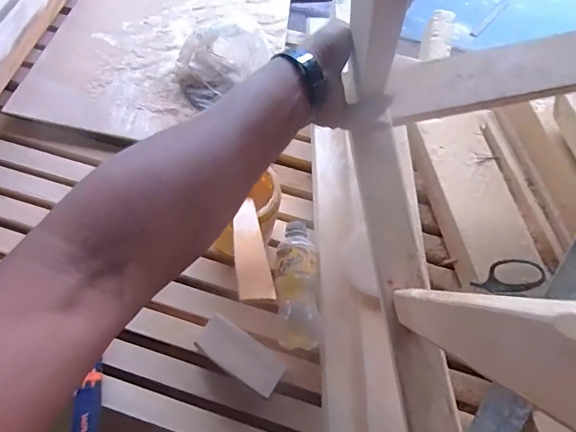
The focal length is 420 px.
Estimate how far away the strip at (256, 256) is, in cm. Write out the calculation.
Opposite edges: (245, 199), (267, 302)
Physical size ≈ 10.6 cm
Apparent size = √((267 - 245)² + (302 - 199)²) = 105 px
Distance from the camera = focal length × physical size / apparent size = 420 × 10.6 / 105 = 42.4 cm
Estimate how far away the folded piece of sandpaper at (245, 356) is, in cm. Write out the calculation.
Opposite edges: (203, 329), (278, 382)
Physical size ≈ 11.4 cm
Apparent size = √((278 - 203)² + (382 - 329)²) = 92 px
Distance from the camera = focal length × physical size / apparent size = 420 × 11.4 / 92 = 52.0 cm
